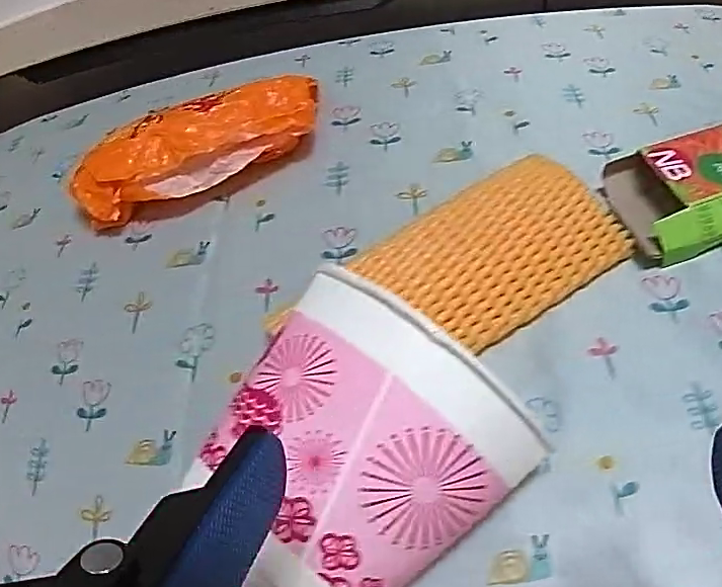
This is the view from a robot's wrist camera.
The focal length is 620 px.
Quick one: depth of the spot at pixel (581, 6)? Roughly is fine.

The spot at pixel (581, 6) sits about 40 cm away.

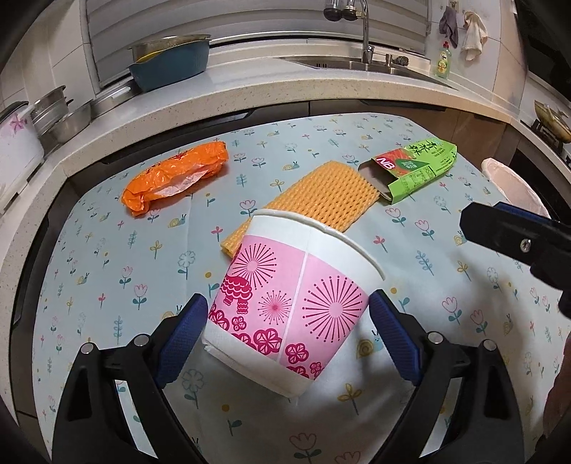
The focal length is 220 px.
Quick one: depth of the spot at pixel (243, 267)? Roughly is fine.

The spot at pixel (243, 267) sits about 11 cm away.

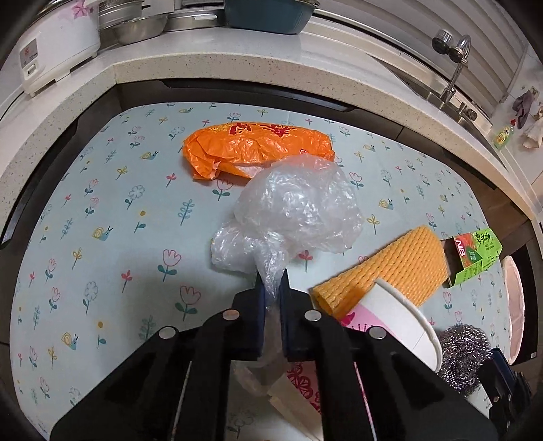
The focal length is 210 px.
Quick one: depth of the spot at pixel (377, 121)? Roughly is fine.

The spot at pixel (377, 121) sits about 28 cm away.

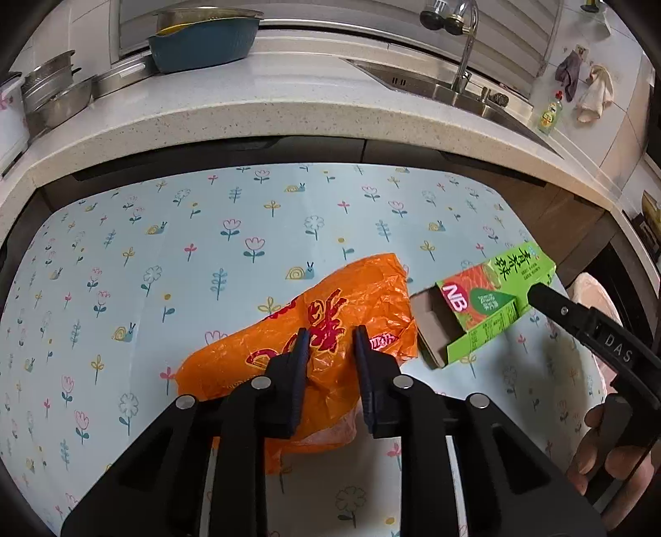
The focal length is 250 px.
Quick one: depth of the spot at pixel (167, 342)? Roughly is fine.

The spot at pixel (167, 342) sits about 13 cm away.

